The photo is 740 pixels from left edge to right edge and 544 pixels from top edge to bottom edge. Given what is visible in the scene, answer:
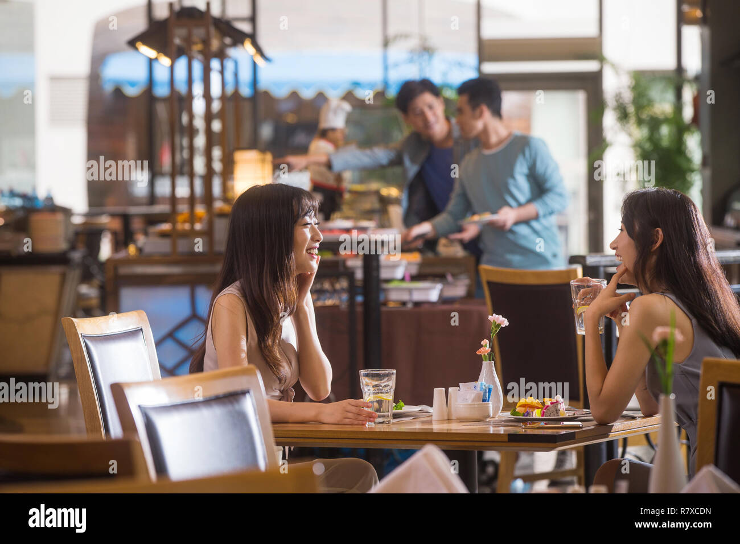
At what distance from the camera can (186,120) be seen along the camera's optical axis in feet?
32.4

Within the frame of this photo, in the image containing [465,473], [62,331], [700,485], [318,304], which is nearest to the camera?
[700,485]

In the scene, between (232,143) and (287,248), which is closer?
(287,248)

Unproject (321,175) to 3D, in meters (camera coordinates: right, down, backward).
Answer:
(-0.28, -0.56, -5.30)

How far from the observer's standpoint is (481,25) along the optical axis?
911 cm

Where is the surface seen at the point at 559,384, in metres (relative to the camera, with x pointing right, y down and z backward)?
(0.77, 0.46, -3.69)

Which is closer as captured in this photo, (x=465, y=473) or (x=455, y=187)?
(x=465, y=473)

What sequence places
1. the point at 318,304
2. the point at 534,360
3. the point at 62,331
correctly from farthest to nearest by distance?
1. the point at 62,331
2. the point at 318,304
3. the point at 534,360

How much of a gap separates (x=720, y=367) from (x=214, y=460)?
935 millimetres

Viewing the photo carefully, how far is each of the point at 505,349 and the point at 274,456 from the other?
87.7 inches

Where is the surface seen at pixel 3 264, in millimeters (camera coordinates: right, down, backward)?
(-2726, -53, -6746)

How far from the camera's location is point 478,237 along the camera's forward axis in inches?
197

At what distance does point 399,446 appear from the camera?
2129mm

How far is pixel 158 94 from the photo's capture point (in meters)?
9.94

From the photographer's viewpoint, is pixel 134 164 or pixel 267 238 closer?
pixel 267 238

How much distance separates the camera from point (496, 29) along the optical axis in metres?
9.08

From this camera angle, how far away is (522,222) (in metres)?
4.58

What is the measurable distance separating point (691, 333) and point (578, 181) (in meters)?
6.86

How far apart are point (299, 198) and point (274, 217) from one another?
0.10m

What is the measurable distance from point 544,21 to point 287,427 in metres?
7.62

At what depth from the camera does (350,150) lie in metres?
5.41

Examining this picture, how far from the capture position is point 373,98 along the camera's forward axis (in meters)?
9.12

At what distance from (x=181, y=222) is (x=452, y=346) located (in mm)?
2286
